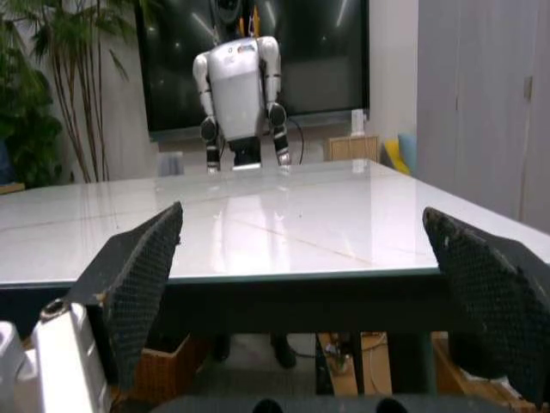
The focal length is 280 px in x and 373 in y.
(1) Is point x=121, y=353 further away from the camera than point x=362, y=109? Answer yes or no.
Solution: No.
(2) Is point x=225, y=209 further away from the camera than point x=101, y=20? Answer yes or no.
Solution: No.
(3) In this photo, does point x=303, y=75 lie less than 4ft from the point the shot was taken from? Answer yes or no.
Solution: No.
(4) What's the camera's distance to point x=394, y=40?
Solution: 7.6ft.
